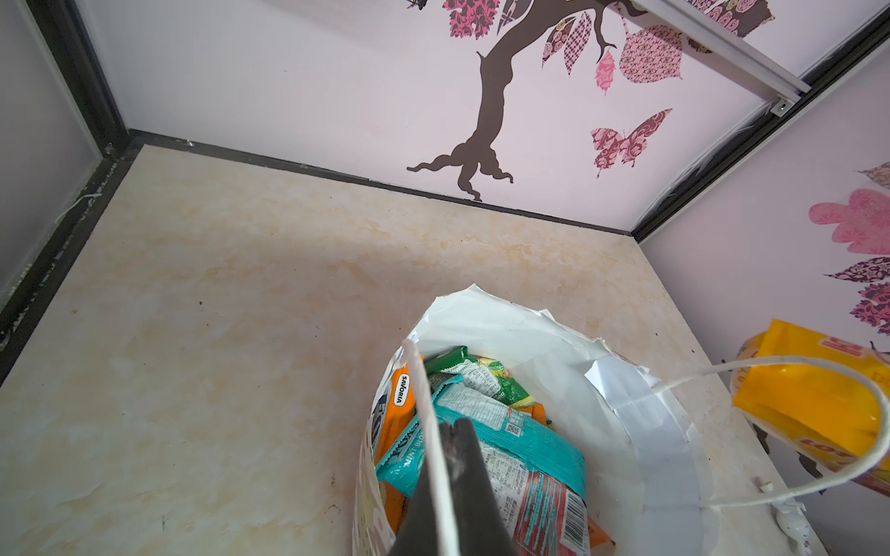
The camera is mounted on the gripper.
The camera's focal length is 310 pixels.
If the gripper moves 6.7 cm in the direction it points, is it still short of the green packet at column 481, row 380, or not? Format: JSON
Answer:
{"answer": true}
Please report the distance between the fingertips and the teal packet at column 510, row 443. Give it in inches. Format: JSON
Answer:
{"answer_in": 6.9}
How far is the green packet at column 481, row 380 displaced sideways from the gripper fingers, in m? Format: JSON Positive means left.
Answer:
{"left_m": -0.033}
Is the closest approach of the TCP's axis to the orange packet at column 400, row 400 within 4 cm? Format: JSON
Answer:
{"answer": false}
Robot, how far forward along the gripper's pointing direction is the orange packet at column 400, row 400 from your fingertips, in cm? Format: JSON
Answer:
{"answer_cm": 9.8}
